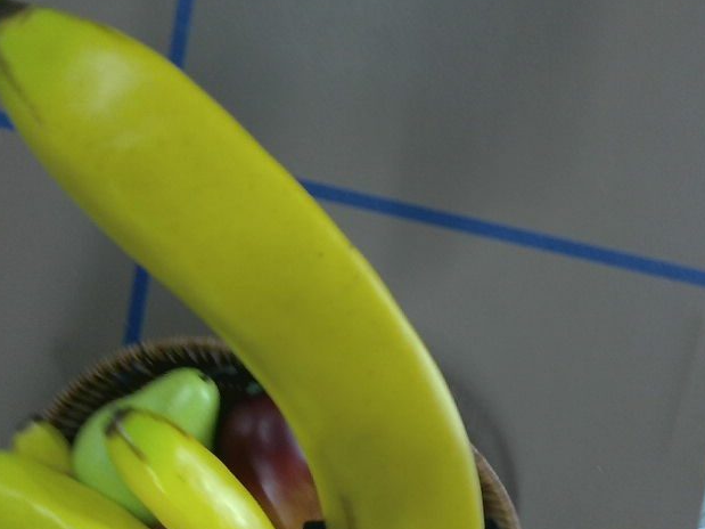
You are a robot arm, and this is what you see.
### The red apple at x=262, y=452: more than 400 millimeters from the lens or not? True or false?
false

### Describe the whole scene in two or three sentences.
A large yellow banana stretches across the view, close to the camera. Below it is a woven basket holding a green pear-shaped fruit, a dark red fruit and more yellow fruit. The grey surface underneath is marked with lines of blue tape.

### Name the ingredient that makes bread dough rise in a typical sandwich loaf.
Yeast

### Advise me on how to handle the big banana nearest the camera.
Grip it gently around the middle so that it isn't squashed or dropped.

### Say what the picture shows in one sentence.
It shows a banana close up, above a basket of fruit on a grey surface with blue lines.

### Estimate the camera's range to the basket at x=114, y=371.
291 millimeters

